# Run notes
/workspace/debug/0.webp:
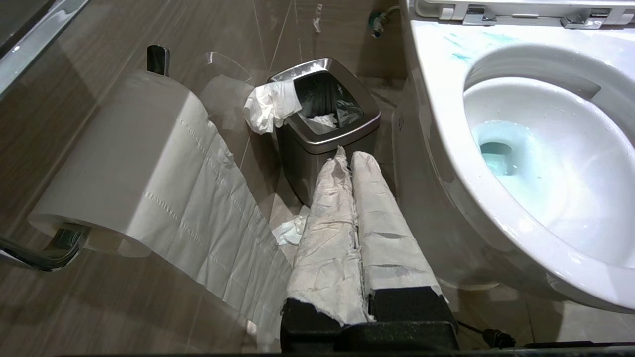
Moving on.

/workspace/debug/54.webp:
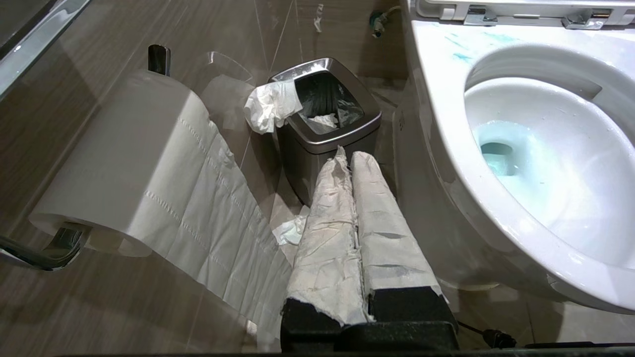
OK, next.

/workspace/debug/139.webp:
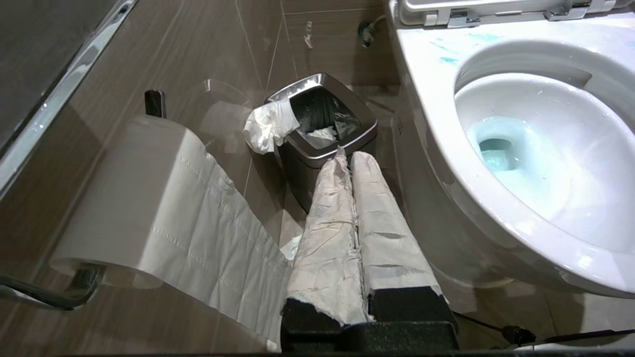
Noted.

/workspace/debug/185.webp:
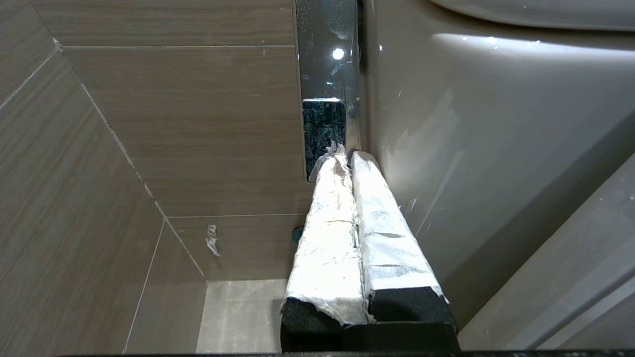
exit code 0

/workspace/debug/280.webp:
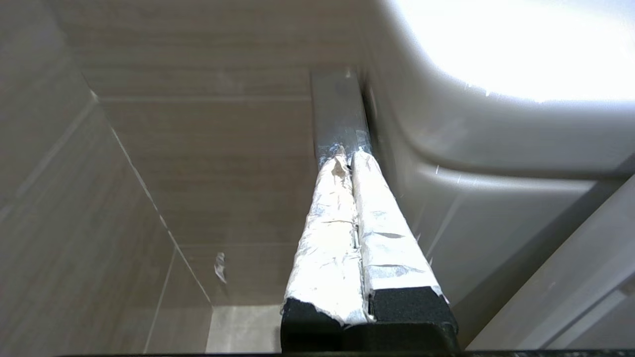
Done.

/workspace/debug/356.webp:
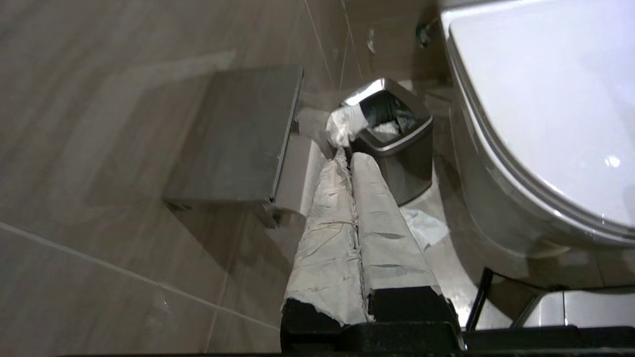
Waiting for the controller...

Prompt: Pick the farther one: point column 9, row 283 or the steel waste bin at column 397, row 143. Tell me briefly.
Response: the steel waste bin at column 397, row 143

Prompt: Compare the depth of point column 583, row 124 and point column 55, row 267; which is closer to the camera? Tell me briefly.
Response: Looks like point column 55, row 267.

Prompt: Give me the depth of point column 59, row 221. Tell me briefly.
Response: 20.5 cm from the camera.

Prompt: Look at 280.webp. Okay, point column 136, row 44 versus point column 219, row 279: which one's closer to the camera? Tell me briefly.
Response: Point column 136, row 44 is nearer the lens.

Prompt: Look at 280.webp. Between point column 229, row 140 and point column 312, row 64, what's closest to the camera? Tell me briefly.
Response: point column 312, row 64

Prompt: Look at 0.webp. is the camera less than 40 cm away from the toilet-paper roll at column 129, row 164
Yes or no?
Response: yes

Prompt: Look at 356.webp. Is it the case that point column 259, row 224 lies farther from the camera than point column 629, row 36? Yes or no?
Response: no

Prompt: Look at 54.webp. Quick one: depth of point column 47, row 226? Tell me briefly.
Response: It's about 16.3 cm away.

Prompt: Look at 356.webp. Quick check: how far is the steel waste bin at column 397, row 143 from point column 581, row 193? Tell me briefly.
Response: Approximately 38.5 cm.

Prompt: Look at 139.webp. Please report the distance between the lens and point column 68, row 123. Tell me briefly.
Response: It's about 23.5 cm away.

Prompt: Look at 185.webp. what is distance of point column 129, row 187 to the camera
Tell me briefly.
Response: 45.2 cm, roughly.

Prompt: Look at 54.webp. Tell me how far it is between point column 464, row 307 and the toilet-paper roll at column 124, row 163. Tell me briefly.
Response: Close to 74.6 cm.

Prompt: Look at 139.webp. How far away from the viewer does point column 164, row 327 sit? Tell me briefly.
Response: Looks like 35.2 cm.

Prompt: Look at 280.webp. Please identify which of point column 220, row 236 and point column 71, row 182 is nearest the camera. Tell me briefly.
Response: Point column 71, row 182.

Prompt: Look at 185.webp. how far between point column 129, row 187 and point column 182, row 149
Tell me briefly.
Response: I'd say 9.6 cm.

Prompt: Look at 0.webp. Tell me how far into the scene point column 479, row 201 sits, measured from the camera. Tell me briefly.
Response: Depth: 38.2 cm.

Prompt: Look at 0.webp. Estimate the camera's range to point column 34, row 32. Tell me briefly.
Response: About 18.4 cm.

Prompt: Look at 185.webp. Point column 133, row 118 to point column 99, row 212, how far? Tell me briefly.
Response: roughly 12.1 cm

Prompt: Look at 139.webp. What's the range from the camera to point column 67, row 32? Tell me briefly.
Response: Somewhere near 22.7 cm.

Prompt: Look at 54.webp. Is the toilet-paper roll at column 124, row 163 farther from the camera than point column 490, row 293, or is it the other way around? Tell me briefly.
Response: Point column 490, row 293, by depth.

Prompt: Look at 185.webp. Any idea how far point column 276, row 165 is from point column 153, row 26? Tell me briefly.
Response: Roughly 23.4 cm.

